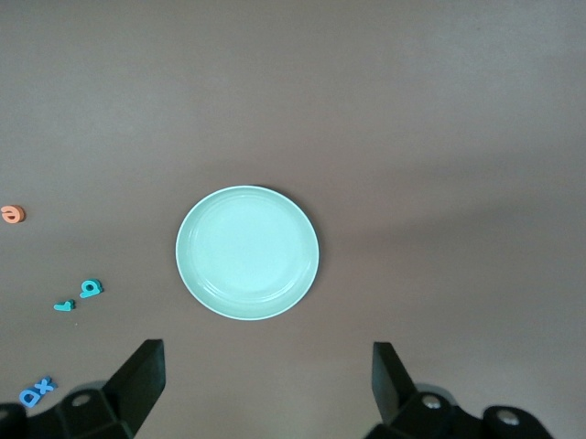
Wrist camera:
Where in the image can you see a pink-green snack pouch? no pink-green snack pouch in this image
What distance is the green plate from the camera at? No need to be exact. approximately 51 cm
